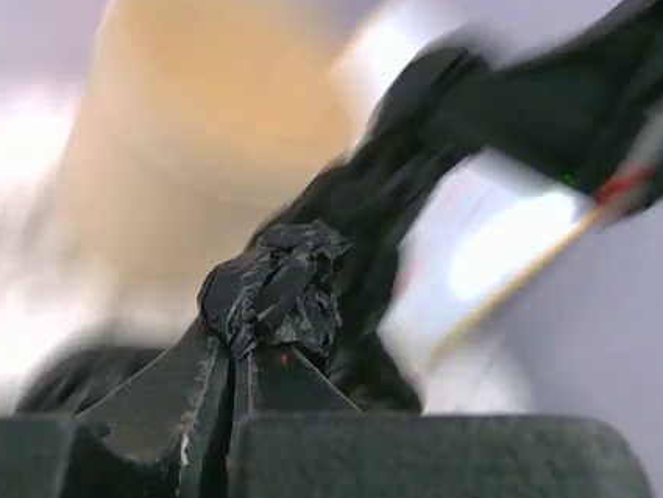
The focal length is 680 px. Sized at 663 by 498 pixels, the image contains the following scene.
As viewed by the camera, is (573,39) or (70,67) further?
(70,67)

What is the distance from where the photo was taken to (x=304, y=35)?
636 mm

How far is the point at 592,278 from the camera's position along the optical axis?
82.7 centimetres

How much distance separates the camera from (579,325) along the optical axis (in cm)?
84.9

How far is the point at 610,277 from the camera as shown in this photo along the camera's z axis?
81.3cm

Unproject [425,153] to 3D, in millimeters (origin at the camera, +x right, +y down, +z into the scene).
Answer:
(39, -40, 286)

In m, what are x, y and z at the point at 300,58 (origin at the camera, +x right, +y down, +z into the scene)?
(-0.031, -0.185, 0.647)

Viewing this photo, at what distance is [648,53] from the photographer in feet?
0.85

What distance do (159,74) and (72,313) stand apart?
24.4 centimetres

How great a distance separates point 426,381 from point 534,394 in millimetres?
173

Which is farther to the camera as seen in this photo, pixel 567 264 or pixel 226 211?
pixel 567 264

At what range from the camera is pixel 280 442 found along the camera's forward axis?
0.03m

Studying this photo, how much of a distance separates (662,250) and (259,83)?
473 millimetres

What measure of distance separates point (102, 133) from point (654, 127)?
0.41 meters

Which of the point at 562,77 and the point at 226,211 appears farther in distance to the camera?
the point at 226,211

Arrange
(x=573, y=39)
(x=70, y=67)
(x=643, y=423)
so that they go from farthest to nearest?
(x=643, y=423) > (x=70, y=67) > (x=573, y=39)

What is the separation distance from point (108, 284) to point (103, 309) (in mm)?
29

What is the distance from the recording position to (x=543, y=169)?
0.28 metres

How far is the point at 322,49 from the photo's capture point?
63.4 cm

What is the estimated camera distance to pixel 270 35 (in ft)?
2.12

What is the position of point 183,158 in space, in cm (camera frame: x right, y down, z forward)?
(-10.9, -6.6, 48.3)

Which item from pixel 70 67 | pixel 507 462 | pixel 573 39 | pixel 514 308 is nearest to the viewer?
pixel 507 462

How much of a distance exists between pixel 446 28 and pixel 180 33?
43.1 centimetres
